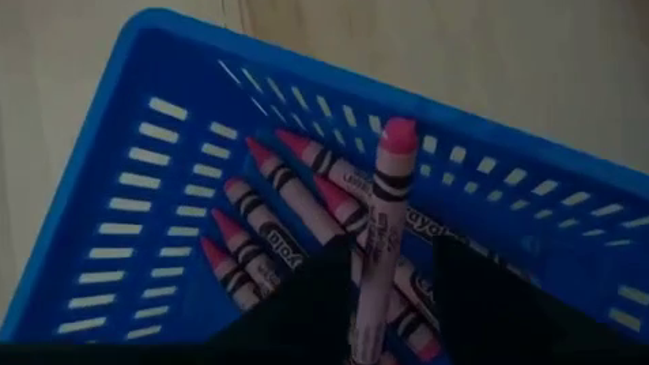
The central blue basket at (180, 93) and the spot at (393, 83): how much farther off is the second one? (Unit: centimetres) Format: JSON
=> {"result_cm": 2.7}
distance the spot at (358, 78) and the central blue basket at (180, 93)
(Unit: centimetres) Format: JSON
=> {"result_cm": 5.4}
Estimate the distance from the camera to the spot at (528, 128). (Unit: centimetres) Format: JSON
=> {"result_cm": 13.6}
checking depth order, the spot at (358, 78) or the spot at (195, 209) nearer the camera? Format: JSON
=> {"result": "spot at (358, 78)"}
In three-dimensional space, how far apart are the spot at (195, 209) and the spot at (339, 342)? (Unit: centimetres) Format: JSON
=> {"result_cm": 8.7}
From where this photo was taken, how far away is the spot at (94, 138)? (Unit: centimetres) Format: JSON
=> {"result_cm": 10.7}
